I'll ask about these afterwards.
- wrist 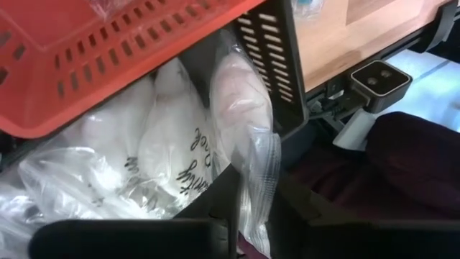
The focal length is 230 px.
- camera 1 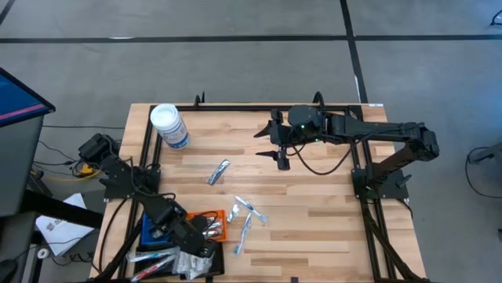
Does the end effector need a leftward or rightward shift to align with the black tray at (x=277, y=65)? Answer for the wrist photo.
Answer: right
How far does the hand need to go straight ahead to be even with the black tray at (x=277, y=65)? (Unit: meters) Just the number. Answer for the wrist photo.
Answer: 0.077
